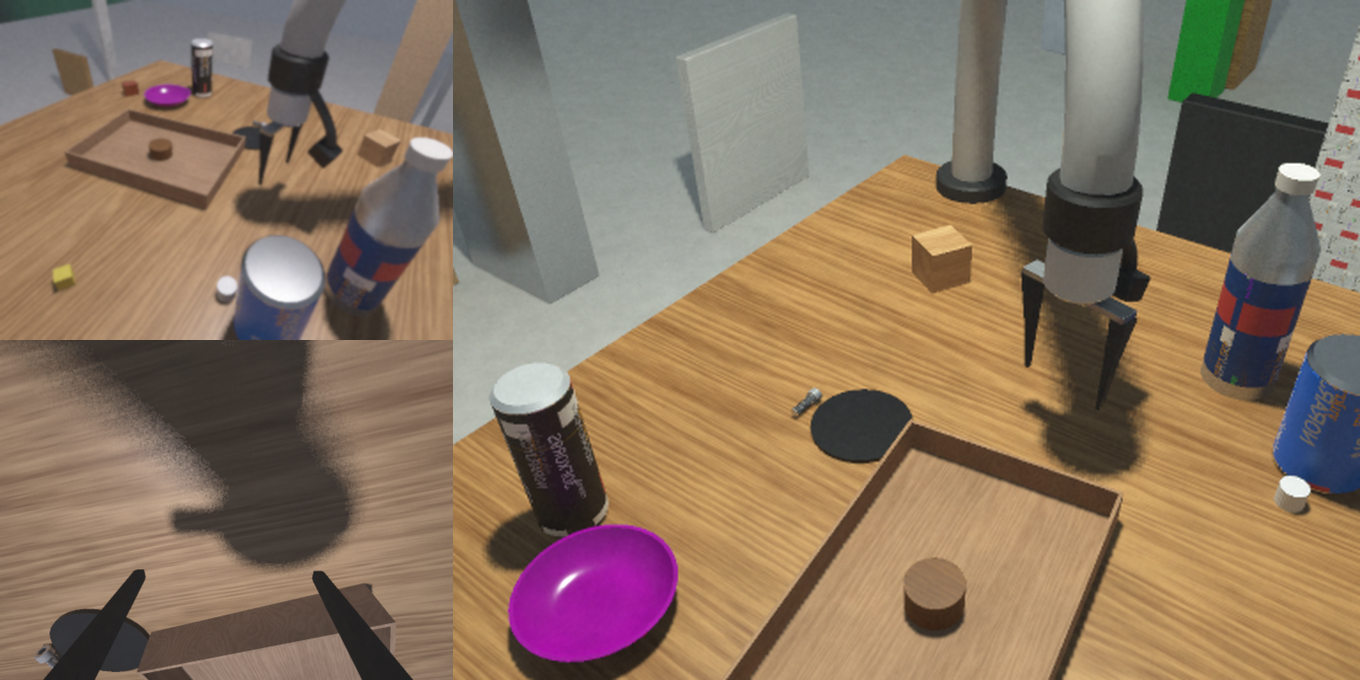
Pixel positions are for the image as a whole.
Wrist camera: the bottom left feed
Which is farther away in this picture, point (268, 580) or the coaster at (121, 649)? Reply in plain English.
Looks like the coaster at (121, 649).
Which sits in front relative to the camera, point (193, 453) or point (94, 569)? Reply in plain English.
Closer: point (193, 453)
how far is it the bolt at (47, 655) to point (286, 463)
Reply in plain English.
Estimated: 261mm.
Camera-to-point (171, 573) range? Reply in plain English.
It's roughly 140mm from the lens.
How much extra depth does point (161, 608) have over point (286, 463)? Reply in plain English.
Depth difference is 52mm.
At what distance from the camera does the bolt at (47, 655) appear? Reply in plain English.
Looks like 173mm.
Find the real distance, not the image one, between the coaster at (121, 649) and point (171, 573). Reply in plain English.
I'd say 106mm.
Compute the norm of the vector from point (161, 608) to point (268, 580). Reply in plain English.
It comes to 90mm.
